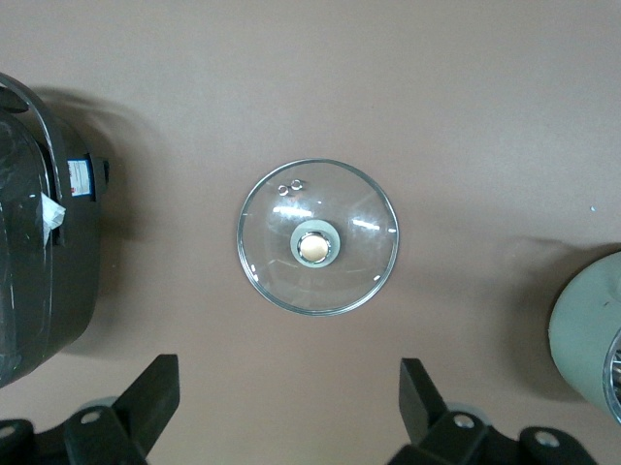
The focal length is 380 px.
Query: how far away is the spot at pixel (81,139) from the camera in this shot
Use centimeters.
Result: Around 49.1 centimeters.
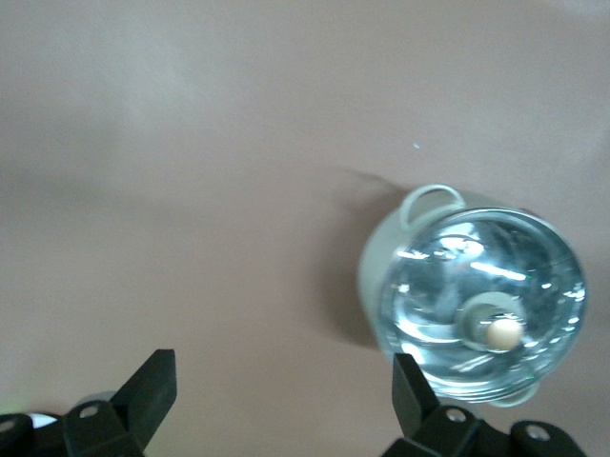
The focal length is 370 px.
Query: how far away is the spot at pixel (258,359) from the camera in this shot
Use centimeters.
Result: Around 58.5 centimeters.
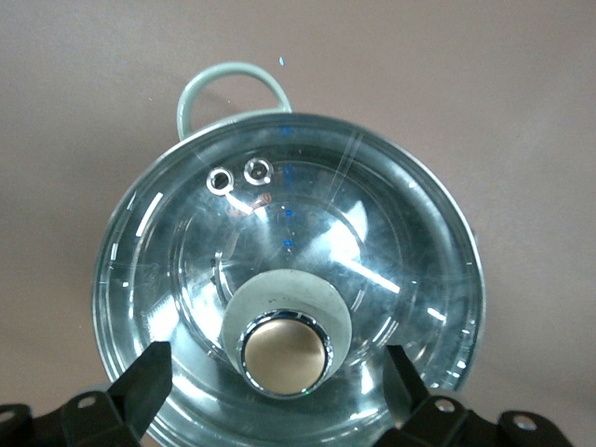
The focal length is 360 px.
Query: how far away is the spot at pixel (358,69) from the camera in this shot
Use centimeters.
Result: Around 32.9 centimeters.
